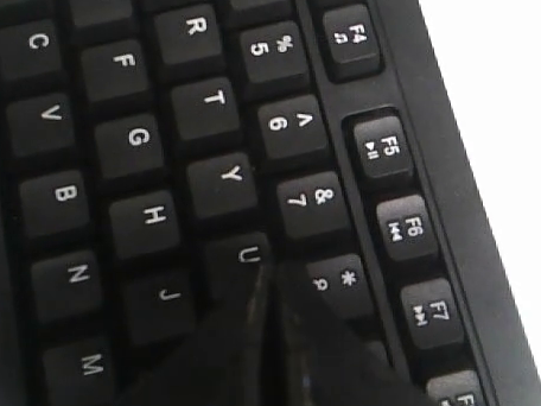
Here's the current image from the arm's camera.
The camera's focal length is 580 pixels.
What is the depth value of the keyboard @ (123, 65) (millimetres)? 138
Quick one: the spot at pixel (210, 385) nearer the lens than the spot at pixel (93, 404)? Yes.
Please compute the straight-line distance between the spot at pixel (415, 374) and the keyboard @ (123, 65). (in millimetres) 96
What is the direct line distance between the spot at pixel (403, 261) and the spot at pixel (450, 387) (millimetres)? 27
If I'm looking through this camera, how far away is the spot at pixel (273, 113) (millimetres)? 136
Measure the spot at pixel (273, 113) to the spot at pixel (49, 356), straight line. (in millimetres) 73
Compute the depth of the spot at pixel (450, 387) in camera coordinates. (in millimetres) 127
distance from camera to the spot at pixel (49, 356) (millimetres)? 127
